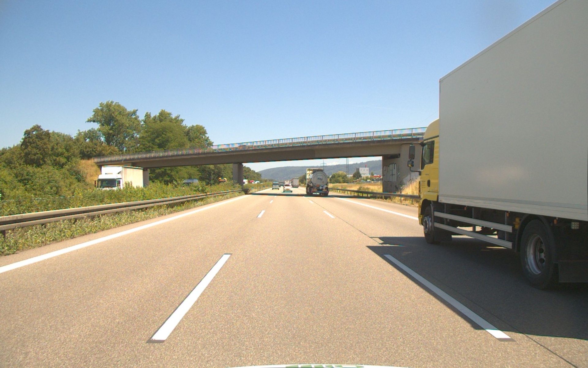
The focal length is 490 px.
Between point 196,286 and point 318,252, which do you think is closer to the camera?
point 196,286

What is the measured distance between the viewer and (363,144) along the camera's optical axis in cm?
5889

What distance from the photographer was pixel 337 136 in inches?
2426

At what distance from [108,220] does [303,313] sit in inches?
484

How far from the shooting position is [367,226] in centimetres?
1815

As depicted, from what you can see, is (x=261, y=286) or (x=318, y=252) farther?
(x=318, y=252)

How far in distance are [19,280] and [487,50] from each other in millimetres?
8907

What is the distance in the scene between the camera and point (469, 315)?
5.92 m

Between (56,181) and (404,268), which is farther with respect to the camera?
(56,181)

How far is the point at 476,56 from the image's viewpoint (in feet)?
32.2

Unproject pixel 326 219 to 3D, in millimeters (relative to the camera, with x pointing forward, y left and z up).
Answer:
(21795, -1214, -1605)

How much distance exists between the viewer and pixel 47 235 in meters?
12.7

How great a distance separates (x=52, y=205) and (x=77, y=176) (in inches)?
2753

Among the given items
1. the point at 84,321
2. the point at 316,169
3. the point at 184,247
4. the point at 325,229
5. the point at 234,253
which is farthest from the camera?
the point at 316,169

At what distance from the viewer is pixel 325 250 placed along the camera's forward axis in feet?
38.1

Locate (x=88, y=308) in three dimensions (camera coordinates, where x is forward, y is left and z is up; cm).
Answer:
(608, 259, -149)

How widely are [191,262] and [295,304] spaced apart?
378 cm

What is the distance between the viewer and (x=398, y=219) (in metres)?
21.8

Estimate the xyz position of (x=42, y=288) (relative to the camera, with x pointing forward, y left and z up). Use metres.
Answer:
(7.20, 3.73, -1.49)

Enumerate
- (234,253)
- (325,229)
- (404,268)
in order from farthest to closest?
(325,229) > (234,253) > (404,268)

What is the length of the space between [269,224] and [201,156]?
61.4 meters

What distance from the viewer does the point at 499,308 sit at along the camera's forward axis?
6.23 metres

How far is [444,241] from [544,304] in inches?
219
